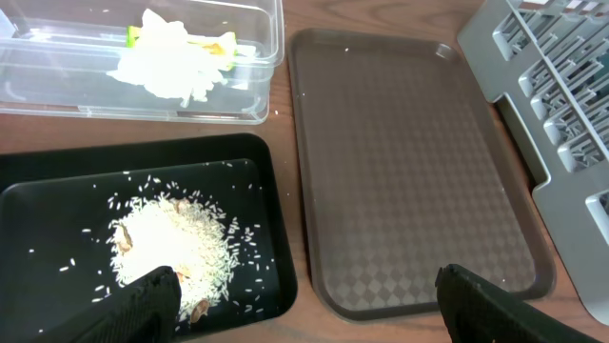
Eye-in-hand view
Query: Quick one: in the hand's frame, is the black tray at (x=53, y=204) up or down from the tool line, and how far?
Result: down 8.7 centimetres
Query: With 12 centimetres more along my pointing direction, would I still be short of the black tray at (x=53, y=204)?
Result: yes
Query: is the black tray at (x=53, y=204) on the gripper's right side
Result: no
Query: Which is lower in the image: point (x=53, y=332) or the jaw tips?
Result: point (x=53, y=332)
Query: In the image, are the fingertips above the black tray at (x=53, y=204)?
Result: no
